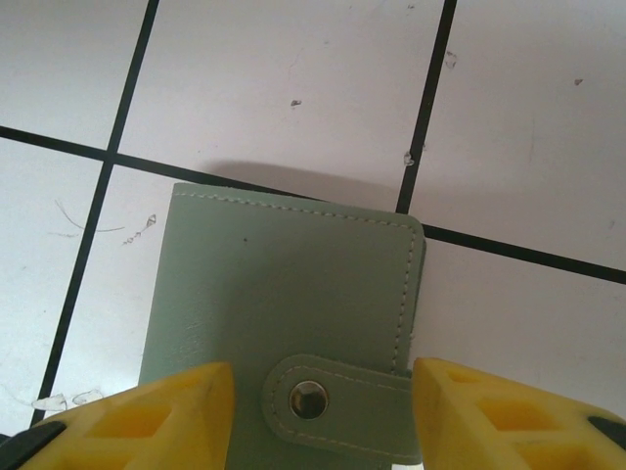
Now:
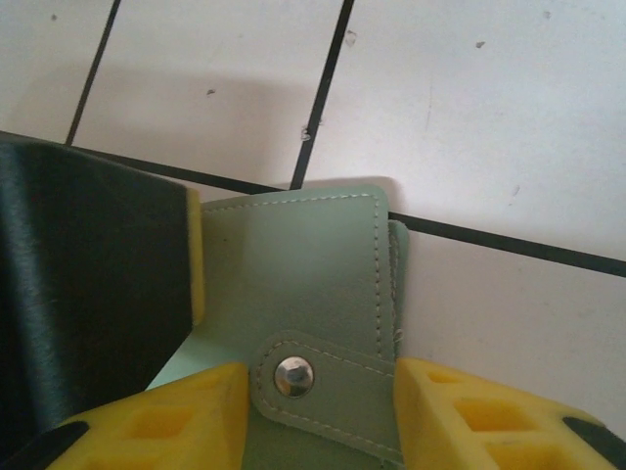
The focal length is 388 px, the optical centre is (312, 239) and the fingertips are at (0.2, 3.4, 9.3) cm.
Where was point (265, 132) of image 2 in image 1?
[364, 153]
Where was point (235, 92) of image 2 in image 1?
[324, 106]
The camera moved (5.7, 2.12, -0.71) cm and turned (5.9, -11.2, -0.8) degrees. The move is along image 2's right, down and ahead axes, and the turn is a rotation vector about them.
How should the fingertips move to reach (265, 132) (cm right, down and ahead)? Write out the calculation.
In image 1: (364, 153)
Lens distortion: small
Without the rotation = (364, 153) rotated by (-5.9, 11.2, 0.8) degrees = (444, 193)
Disparity in x = 444 - 265 = 179 px
Pixels from centre = 444 - 312 = 132 px
Depth = (focal length * move right - pixels from centre * move ahead) / disparity = (388 * 5.7 - 132 * (-0.71)) / 179 = (2211.6 - (-93.72)) / 179 = 2305.32 / 179 = 12.9 cm
Right of the camera = (x - centre x) * depth / focal length = (265 - 312) * 12.9 / 388 = -1.6 cm
Down from the camera = (y - centre y) * depth / focal length = (132 - 239) * 12.9 / 388 = -3.6 cm
Offset = (right, down, depth) - fingertips = (-1.6, -3.6, 12.9) - (0.2, 3.4, 9.3) = (-1.8, -7.0, 3.6) cm
Between the fingers? no
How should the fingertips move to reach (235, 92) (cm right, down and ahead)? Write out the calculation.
In image 1: (324, 106)
Lens distortion: small
Without the rotation = (324, 106) rotated by (-5.9, 11.2, 0.8) degrees = (402, 147)
Disparity in x = 402 - 235 = 167 px
Pixels from centre = 402 - 312 = 90 px
Depth = (focal length * move right - pixels from centre * move ahead) / disparity = (388 * 5.7 - 90 * (-0.71)) / 167 = (2211.6 - (-63.9)) / 167 = 2275.5 / 167 = 13.6 cm
Right of the camera = (x - centre x) * depth / focal length = (235 - 312) * 13.6 / 388 = -2.7 cm
Down from the camera = (y - centre y) * depth / focal length = (92 - 239) * 13.6 / 388 = -5.2 cm
Offset = (right, down, depth) - fingertips = (-2.7, -5.2, 13.6) - (0.2, 3.4, 9.3) = (-2.9, -8.6, 4.3) cm
Between the fingers? no
